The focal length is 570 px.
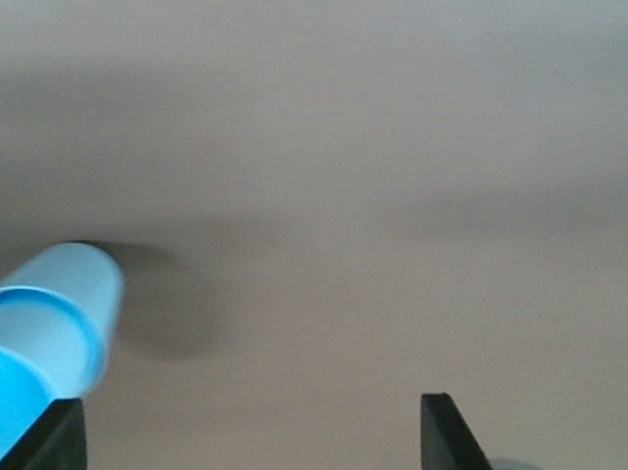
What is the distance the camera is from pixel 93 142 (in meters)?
0.343

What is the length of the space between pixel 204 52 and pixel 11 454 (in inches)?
10.21

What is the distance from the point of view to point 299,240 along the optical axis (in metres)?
0.381

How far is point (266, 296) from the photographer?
1.298 ft

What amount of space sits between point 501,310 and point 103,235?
0.909ft

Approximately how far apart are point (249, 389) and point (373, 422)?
0.098 m

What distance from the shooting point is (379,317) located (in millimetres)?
407

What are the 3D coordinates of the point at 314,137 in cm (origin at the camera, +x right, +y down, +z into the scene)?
(0.0, -6.1, 35.4)

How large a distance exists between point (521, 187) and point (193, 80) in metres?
0.220

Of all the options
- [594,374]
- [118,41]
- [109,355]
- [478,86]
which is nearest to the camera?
[118,41]

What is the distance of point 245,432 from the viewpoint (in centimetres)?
44.0

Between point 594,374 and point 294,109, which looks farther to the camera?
point 594,374

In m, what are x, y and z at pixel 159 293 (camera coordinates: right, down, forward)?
(-0.105, 0.040, 0.388)

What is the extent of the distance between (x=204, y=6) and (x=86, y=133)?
10.6cm

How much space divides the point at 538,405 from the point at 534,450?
4.2 cm

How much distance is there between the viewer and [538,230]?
38.7cm

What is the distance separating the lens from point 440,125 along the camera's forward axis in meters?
0.356

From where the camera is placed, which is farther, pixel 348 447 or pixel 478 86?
pixel 348 447

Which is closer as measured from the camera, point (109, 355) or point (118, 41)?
point (118, 41)

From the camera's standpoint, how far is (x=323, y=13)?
12.80 inches

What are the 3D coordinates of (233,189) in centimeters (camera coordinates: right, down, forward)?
(-5.2, -3.0, 36.4)

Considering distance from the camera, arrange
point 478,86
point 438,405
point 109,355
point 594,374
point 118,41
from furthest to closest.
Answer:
point 594,374, point 109,355, point 478,86, point 118,41, point 438,405

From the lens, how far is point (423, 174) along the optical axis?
0.367m
